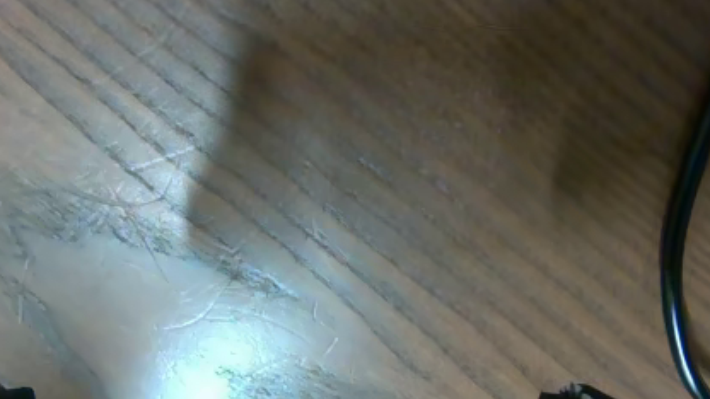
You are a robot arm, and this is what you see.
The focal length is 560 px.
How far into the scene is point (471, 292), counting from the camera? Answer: 14.3 centimetres from the camera.
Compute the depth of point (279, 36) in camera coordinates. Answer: Roughly 12.6 centimetres from the viewpoint.
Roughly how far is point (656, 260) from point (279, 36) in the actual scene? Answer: About 10.4 centimetres apart.
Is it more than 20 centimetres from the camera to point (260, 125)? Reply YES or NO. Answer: NO.
